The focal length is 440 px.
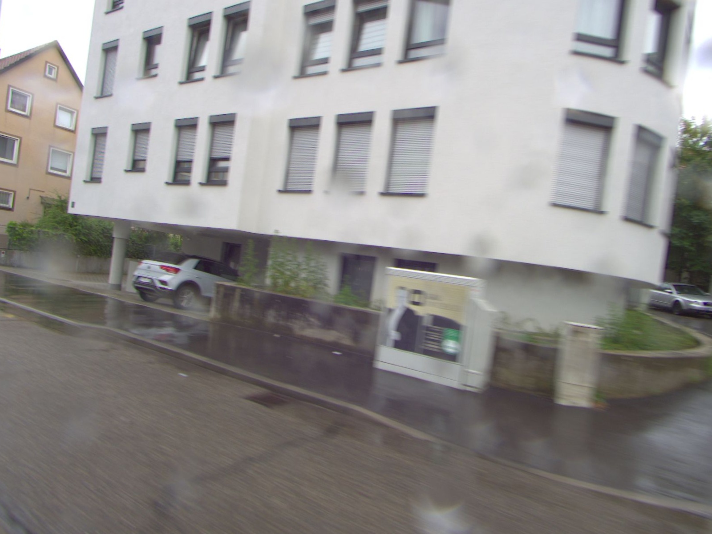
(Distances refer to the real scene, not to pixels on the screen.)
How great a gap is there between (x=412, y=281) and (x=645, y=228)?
539 cm

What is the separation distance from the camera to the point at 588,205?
845 cm

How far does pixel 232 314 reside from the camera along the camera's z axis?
9582 mm

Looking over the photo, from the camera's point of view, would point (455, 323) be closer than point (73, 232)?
Yes

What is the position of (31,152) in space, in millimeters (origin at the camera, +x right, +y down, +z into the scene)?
(-19036, -6461, 26270)

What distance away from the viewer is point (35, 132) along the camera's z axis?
88.5 feet

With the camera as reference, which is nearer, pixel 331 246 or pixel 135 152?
pixel 331 246

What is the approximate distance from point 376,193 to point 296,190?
96.2 inches

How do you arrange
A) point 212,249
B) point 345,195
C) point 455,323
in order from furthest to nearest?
point 212,249, point 345,195, point 455,323

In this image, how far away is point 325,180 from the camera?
10476 millimetres

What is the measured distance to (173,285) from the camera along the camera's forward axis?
11760 millimetres

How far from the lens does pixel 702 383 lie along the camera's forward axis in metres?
6.60

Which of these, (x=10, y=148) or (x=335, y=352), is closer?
(x=335, y=352)

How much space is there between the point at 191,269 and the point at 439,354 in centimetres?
835

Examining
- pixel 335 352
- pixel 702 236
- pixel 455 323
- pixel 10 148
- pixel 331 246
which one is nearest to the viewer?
pixel 455 323

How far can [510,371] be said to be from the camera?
6421 mm

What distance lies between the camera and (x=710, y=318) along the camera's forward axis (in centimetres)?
1877

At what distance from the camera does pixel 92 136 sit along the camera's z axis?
50.6 feet

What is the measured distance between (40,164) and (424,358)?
3001 centimetres

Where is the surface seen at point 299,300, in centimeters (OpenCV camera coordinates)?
(-110, 63, 861)

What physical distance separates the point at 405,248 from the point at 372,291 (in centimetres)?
169

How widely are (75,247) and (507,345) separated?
23.0m

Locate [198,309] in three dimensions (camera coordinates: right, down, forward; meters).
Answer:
(-4.90, 1.29, 13.74)
